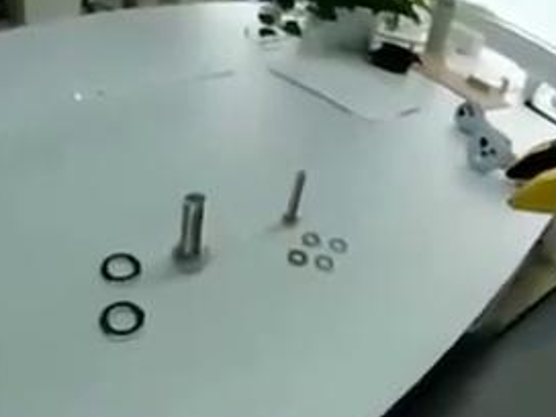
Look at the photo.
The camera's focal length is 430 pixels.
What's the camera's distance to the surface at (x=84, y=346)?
0.282 m

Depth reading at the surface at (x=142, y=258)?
0.365 m

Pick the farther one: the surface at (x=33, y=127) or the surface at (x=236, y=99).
the surface at (x=236, y=99)

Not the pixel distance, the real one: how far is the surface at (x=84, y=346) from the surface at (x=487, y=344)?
0.351 m

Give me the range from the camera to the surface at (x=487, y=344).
0.359 m

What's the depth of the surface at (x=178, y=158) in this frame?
0.505 m

